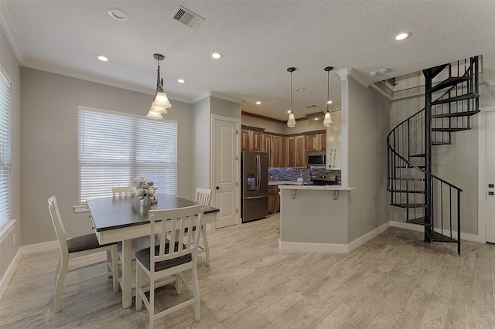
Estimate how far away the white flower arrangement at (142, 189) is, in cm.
270.7
